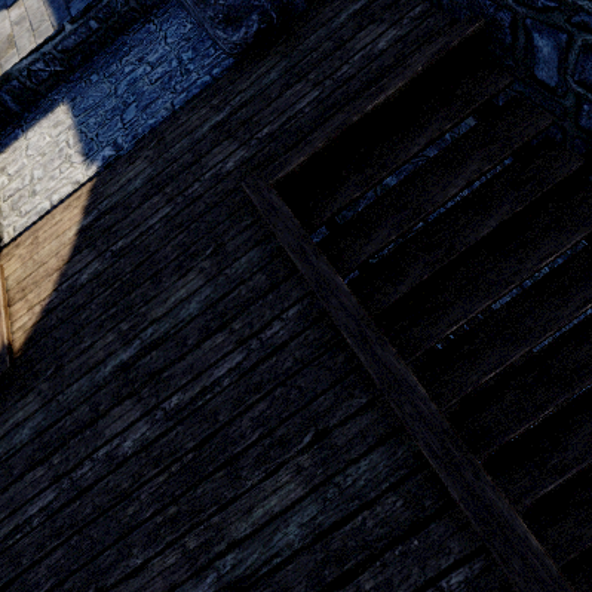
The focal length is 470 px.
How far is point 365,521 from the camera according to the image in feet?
7.72

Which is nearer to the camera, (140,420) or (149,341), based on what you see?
(140,420)

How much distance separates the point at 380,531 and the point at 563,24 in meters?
3.02

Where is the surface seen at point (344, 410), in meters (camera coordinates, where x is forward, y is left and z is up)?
(2.58, -0.25, -0.58)

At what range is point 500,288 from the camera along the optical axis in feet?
10.8

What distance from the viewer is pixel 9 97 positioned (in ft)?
17.5

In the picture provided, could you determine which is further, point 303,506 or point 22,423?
point 22,423

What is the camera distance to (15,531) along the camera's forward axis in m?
3.12

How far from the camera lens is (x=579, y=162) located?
10.5 feet

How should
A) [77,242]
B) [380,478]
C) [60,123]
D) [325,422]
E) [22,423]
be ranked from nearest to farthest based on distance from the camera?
[380,478] → [325,422] → [22,423] → [77,242] → [60,123]

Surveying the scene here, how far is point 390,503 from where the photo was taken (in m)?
2.34

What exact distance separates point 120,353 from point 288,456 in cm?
146

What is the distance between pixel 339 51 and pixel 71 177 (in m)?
2.83

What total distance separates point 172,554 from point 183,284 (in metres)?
1.62

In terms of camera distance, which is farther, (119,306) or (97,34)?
(97,34)

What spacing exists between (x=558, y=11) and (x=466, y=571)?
3028mm

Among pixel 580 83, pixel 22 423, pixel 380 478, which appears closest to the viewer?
pixel 380 478

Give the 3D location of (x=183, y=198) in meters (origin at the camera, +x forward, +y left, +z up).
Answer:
(3.74, 0.92, 0.80)

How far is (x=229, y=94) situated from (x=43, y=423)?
9.83ft

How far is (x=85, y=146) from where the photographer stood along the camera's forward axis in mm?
4659

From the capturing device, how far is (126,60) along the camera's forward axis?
5.04 meters

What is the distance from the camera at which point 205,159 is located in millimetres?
3819

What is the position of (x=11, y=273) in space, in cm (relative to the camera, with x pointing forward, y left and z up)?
(425, 261, 22)
